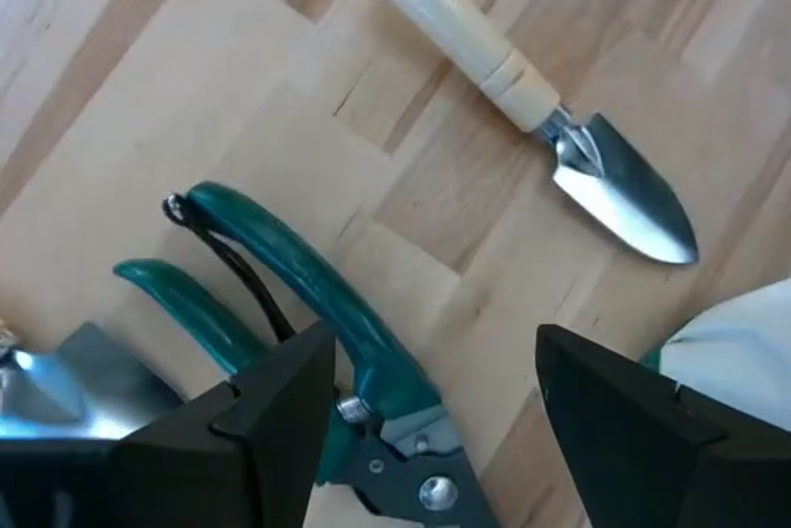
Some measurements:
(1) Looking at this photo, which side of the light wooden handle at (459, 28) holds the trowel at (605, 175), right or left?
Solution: Right.
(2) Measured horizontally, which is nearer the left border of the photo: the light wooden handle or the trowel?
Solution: The light wooden handle.
